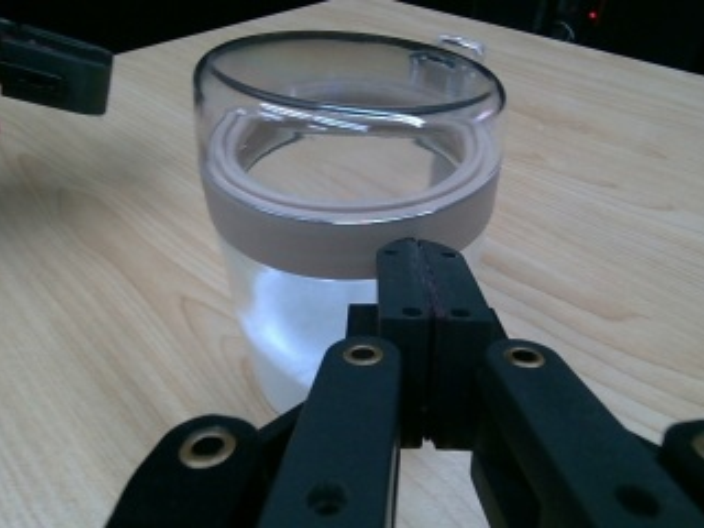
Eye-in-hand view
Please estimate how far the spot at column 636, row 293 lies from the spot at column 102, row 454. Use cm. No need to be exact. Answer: 22 cm
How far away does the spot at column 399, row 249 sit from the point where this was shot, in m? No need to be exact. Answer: 0.11 m
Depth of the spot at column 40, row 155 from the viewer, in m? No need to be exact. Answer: 0.31 m
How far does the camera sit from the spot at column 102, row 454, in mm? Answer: 160 mm
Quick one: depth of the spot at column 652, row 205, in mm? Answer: 258 mm
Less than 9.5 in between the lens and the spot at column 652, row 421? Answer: yes
